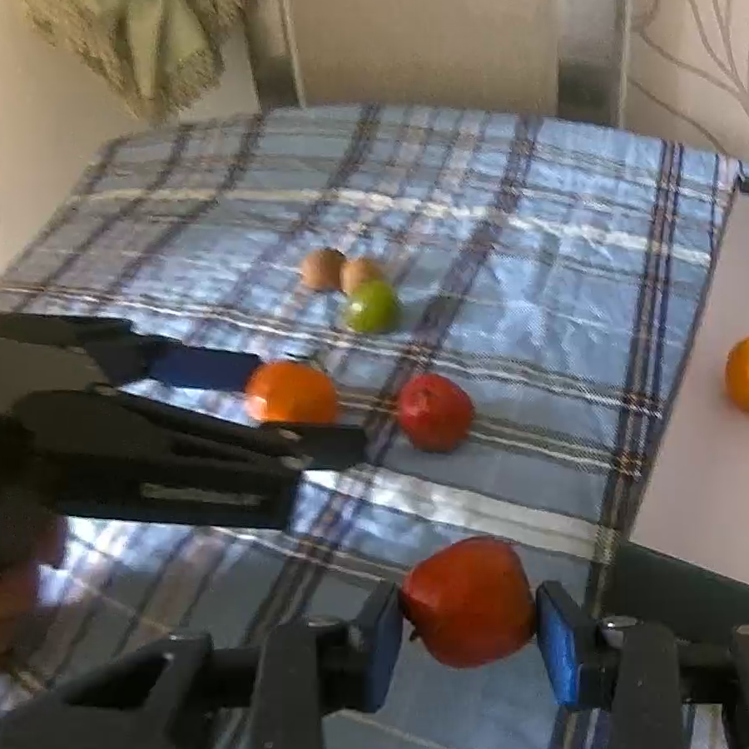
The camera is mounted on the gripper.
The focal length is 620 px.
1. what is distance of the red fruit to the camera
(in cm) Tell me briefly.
About 12cm from the camera.
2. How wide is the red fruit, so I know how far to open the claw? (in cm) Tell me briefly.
Looks like 3cm.
